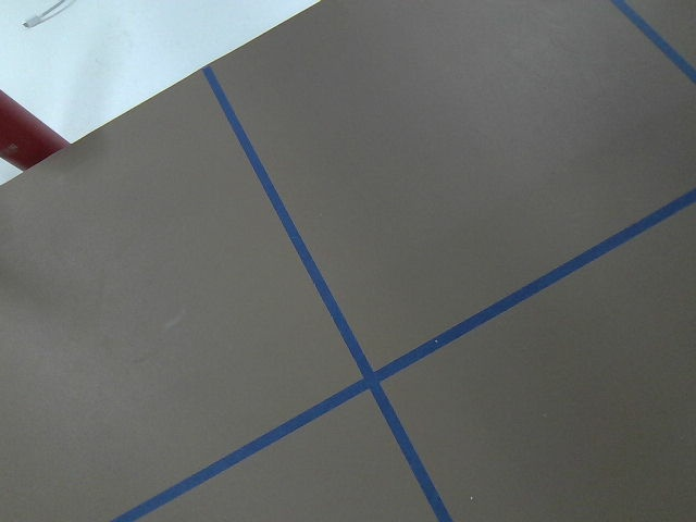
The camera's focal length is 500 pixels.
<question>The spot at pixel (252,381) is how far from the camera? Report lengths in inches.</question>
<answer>18.2 in.</answer>
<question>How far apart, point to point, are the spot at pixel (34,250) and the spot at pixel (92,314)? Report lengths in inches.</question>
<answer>4.4 in.</answer>
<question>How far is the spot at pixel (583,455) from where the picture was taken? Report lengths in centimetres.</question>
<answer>39.7 cm.</answer>
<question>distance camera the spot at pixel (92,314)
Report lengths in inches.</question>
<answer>20.1 in.</answer>
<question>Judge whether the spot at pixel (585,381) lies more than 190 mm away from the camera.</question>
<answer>Yes.</answer>
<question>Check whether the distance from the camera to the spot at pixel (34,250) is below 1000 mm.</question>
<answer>Yes.</answer>
